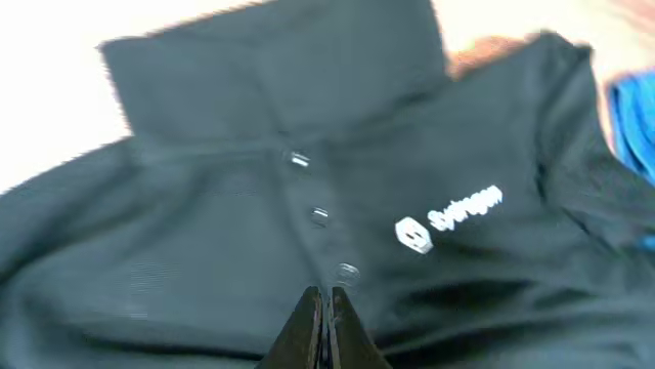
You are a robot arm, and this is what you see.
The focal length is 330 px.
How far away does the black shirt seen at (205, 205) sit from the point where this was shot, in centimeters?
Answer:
Around 18.0 centimeters.
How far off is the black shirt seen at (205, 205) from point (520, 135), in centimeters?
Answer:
It comes to 23.3 centimeters.
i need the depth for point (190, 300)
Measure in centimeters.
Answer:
The depth is 17.1 centimeters.
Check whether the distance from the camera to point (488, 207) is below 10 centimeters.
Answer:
Nope.
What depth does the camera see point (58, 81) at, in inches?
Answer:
6.3 inches from the camera.
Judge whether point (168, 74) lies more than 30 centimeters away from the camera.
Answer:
Nope.
